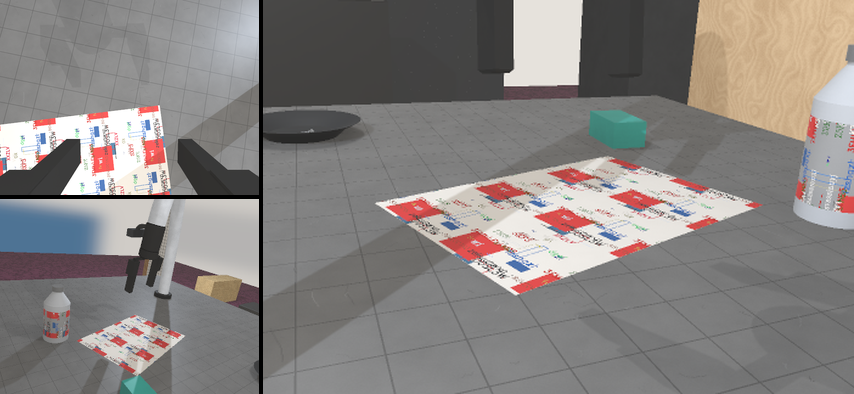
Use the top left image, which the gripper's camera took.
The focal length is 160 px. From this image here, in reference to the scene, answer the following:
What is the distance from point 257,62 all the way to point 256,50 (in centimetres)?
2.5

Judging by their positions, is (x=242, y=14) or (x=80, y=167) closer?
(x=80, y=167)

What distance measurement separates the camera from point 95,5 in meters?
0.305

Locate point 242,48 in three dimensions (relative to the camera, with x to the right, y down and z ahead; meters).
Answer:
(0.223, -0.096, 0.317)

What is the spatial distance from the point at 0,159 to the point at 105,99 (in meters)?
0.204

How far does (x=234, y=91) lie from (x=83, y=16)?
32.2 centimetres

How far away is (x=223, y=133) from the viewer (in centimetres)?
30.1

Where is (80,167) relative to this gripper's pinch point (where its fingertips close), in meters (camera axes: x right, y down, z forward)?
(-0.085, 0.070, 0.120)

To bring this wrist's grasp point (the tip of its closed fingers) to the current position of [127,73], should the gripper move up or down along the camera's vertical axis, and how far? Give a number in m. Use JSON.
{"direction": "up", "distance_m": 0.097}

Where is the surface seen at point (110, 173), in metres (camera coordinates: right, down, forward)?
(-0.033, 0.133, 0.282)

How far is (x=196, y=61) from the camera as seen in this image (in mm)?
309

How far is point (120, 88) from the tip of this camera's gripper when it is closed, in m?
0.153

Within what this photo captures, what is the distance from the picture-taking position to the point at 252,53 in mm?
318

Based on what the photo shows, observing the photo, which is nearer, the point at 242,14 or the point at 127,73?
the point at 127,73

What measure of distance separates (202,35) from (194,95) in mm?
120

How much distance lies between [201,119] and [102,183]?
0.698 ft

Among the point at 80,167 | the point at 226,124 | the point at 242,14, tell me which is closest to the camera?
the point at 80,167

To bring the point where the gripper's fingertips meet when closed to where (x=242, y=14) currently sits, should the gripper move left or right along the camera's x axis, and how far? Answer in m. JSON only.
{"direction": "right", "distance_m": 0.228}

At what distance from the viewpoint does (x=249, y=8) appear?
0.325 metres

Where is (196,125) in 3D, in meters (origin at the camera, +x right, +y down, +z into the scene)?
(0.126, 0.052, 0.299)

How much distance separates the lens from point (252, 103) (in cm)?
30.9

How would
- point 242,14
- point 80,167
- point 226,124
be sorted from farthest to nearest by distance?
point 242,14, point 226,124, point 80,167

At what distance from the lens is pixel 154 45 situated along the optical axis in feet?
1.004

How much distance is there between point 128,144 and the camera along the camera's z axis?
0.288m

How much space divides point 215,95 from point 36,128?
0.332 metres

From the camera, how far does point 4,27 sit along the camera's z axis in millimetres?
291
